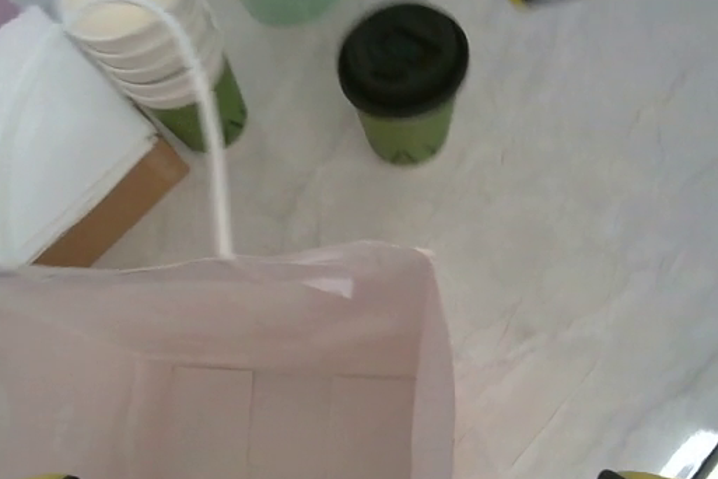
Q1. Grasp planning: width of the black lid (millimeters)? A rough figure will do. Say it as you would aloud.
A1. eighty-five millimetres

Q2. I want to know how far the black lid is from the camera. (in millimeters) A rough figure will do. Say it as you would aloud.
A2. three hundred fifty-nine millimetres

